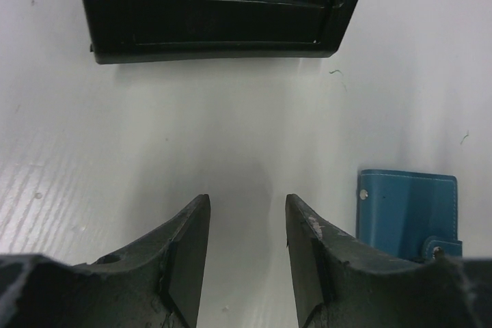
Looking through the camera, the wallet at (x=406, y=199) is about 19 cm away.
Laterally, the wallet at (x=406, y=199) lies away from the gripper tips by 10 cm right.
